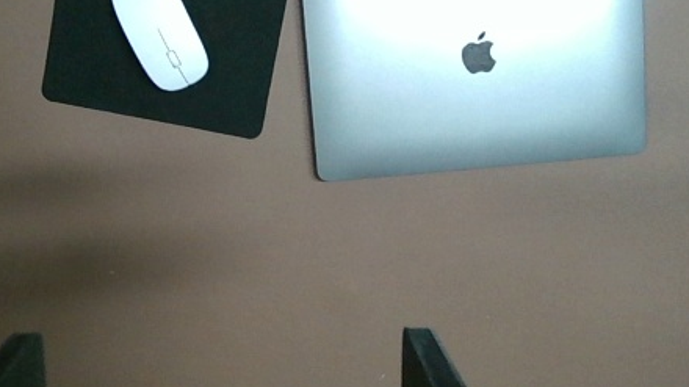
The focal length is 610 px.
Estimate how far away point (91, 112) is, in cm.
55.8
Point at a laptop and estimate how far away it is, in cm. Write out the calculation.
Position in the image: (467, 49)
Opposite edges: (308, 65), (642, 35)
Size in the image = sqrt((642 - 308)^2 + (65 - 35)^2) = 335 px
Physical size: about 29.9 cm
Distance from the camera = focal length * physical size / size in the image = 610 * 29.9 / 335 = 54.4 cm
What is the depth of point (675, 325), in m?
0.571
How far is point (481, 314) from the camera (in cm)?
57.2
